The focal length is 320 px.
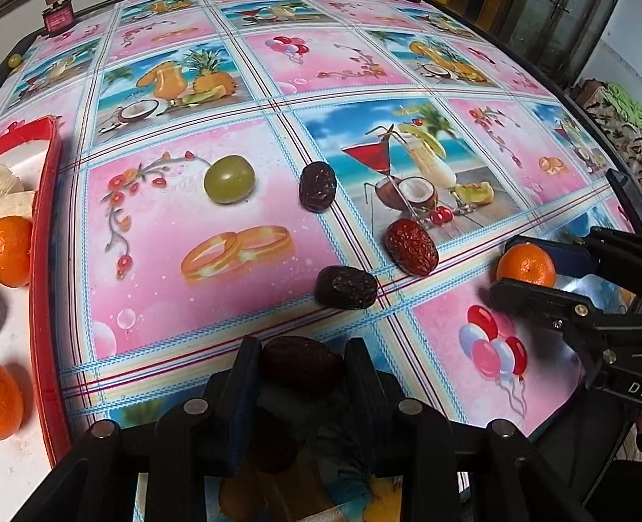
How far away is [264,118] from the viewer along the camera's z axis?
196 millimetres

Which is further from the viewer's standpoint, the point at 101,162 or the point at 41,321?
the point at 101,162

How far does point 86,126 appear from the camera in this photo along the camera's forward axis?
0.590ft

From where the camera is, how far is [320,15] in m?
0.321

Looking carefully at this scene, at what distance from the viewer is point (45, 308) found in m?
0.102

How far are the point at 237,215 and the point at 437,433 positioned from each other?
13.4 centimetres

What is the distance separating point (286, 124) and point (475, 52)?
0.366 meters

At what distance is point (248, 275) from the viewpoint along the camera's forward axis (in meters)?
0.142

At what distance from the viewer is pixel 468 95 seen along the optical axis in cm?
26.4

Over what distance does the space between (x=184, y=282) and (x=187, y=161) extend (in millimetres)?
80

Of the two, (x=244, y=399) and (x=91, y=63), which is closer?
(x=244, y=399)

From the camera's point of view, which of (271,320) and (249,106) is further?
(249,106)

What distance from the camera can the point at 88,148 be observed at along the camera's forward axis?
169 millimetres

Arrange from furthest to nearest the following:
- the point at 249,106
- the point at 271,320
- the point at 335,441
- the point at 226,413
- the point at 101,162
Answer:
the point at 249,106 → the point at 101,162 → the point at 271,320 → the point at 335,441 → the point at 226,413

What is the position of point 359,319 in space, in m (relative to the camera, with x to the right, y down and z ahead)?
(0.017, 0.026, 0.140)

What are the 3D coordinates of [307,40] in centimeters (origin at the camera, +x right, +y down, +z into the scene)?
(-1.0, -22.9, 27.1)

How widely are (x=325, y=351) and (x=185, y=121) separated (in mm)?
176

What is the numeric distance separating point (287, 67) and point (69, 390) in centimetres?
27.7

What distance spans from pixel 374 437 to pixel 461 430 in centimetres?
2.5

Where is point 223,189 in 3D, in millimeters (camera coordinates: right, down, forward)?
(-48, -35, 147)

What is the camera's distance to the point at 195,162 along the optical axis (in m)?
0.171

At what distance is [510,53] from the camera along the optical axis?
387 mm

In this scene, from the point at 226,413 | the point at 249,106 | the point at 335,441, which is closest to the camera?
the point at 226,413
